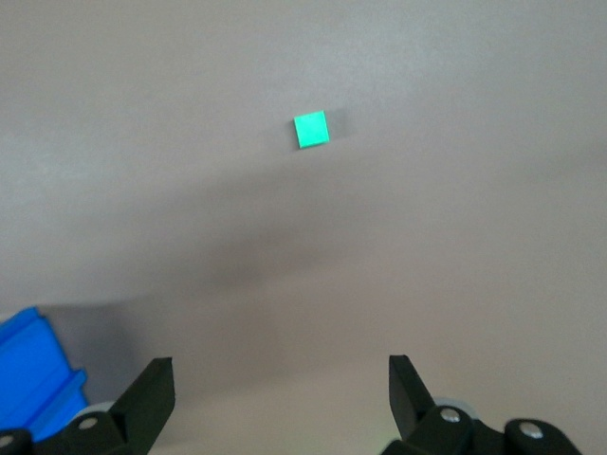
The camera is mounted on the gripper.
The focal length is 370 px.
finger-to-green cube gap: 32.2 cm.
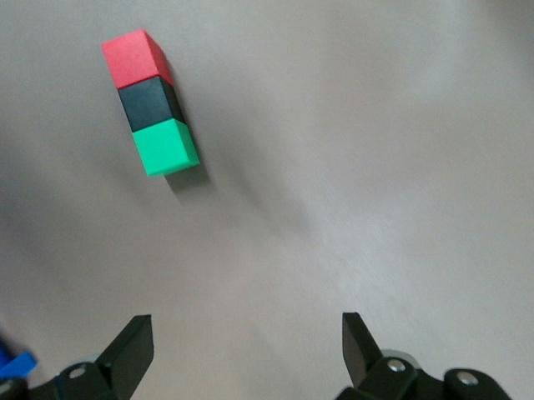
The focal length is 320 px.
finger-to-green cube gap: 14.2 cm.
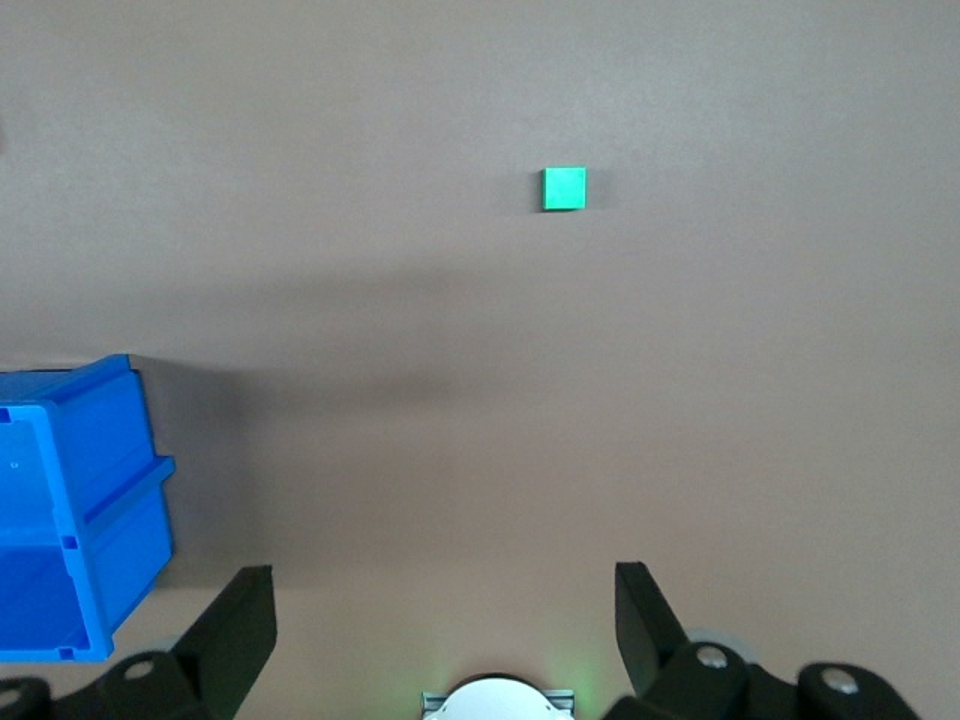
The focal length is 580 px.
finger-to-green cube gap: 41.2 cm.
